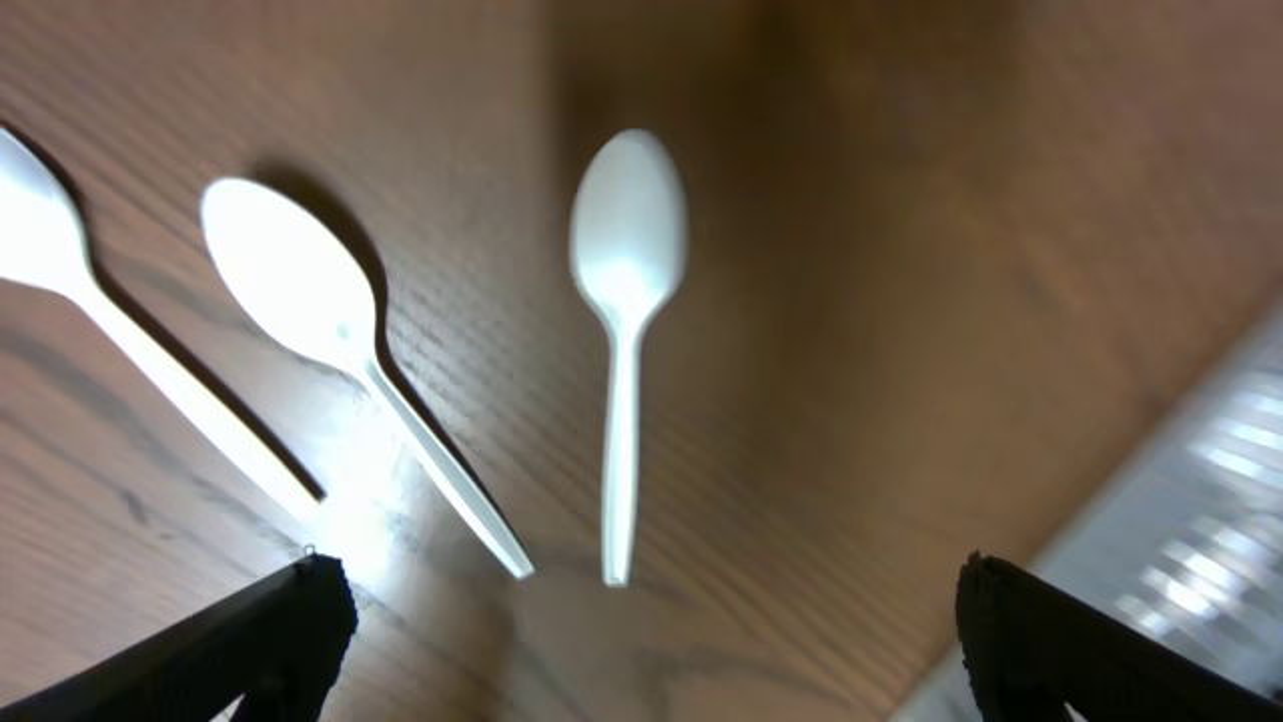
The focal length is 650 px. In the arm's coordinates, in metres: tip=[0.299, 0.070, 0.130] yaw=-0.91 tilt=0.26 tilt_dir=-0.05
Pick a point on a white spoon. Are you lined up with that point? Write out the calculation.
White spoon: at (43, 229)
Where the gripper would land: (576, 354)
Error right in the picture: about -0.159 m
Error up in the picture: about 0.044 m
Picture right, in the arm's axes = (cos(yaw), sin(yaw)) = (cos(-0.91), sin(-0.91)) = (0.614, -0.790)
Picture up, in the arm's axes = (-sin(yaw), cos(yaw)) = (0.790, 0.614)
Move = error right * picture right + error up * picture up = -0.159 * (0.614, -0.790) + 0.044 * (0.790, 0.614) = (-0.063, 0.153) m
Target = tip + move = (0.299, 0.070) + (-0.063, 0.153) = (0.236, 0.223) m
Length of the move = sqrt((-0.063)^2 + 0.153^2) = 0.165 m
Lined up (within 0.02 m)? 0.165 >= 0.02, so no
